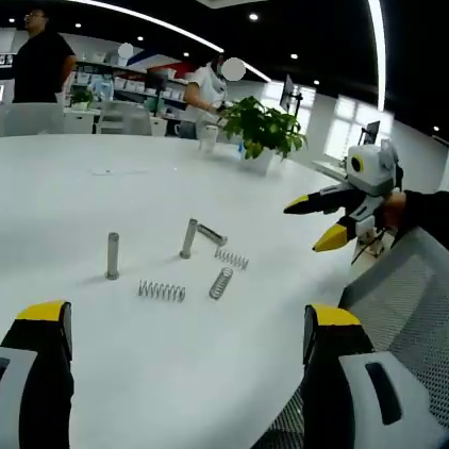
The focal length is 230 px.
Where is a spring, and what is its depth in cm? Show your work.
Location: (163, 292)
Edges: (139, 287), (185, 295)
Apparent size = sqrt((185 - 139)^2 + (295 - 287)^2) = 47 px
Physical size: about 5.3 cm
Depth = focal length * physical size / apparent size = 230 * 5.3 / 47 = 25.9 cm
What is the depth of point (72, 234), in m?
0.296
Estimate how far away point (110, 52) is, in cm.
447.0
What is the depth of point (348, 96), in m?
4.030
